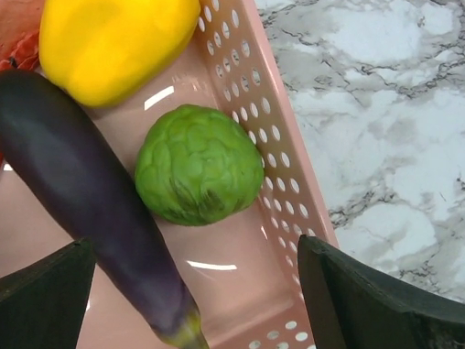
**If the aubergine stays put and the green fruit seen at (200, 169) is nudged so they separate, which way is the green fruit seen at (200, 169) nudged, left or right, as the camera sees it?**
right

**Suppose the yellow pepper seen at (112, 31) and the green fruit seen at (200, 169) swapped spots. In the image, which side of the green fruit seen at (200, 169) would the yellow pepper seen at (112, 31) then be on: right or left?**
right

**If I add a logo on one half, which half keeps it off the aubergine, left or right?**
right

